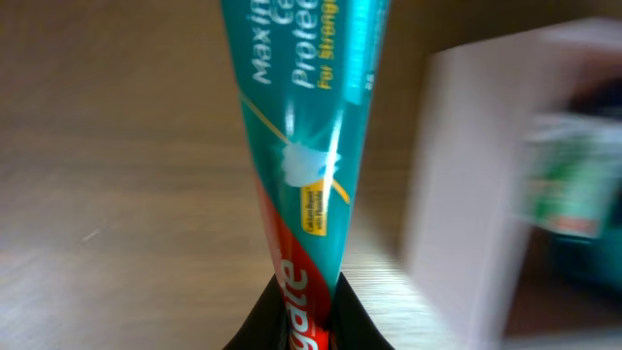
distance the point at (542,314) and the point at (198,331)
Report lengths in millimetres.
approximately 271 mm
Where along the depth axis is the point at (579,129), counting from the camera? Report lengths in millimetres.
approximately 246 mm
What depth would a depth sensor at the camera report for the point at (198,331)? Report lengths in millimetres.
approximately 243 mm
